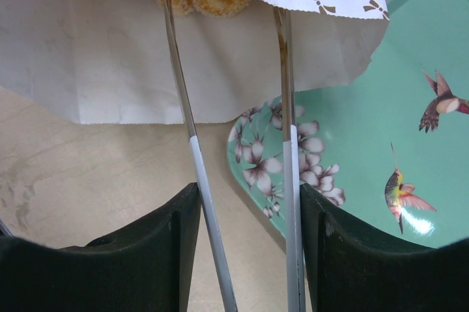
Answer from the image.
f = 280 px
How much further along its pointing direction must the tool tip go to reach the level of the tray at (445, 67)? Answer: 161 millimetres.
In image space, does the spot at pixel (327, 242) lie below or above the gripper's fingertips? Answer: Below.
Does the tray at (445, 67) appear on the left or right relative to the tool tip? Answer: Right.
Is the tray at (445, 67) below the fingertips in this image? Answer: No.
